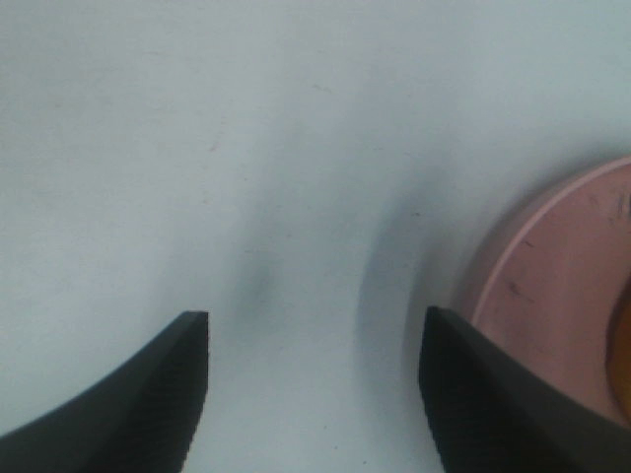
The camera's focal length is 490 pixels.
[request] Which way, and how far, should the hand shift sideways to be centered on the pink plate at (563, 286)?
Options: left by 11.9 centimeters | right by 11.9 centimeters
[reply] right by 11.9 centimeters
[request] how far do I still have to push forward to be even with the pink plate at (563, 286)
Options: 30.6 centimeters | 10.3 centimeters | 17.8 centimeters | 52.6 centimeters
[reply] 10.3 centimeters
